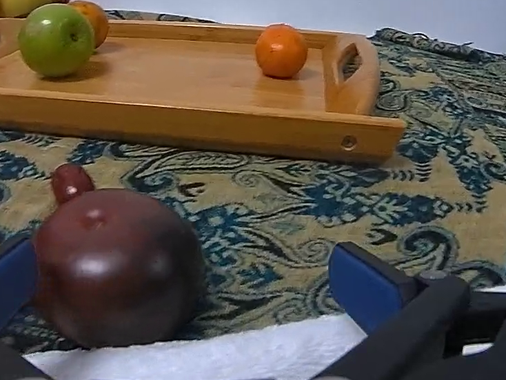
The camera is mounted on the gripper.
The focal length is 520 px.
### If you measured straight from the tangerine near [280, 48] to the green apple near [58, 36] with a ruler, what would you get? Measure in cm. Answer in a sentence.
The green apple near [58, 36] lies at a distance from the tangerine near [280, 48] of about 17.0 centimeters.

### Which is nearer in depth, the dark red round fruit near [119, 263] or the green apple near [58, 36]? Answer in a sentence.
In this photo, of the dark red round fruit near [119, 263] and the green apple near [58, 36], the one closer to the camera is the dark red round fruit.

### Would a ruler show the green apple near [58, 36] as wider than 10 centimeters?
No

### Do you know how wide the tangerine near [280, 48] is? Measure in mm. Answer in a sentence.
A gripper closing on the tangerine near [280, 48] needs an opening of about 41 millimeters.

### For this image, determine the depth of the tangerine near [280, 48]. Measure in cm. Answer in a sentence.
The z-distance from the camera to the tangerine near [280, 48] is 38.9 centimeters.

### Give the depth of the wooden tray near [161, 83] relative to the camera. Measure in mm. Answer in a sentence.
The z-distance from the camera to the wooden tray near [161, 83] is 396 millimeters.

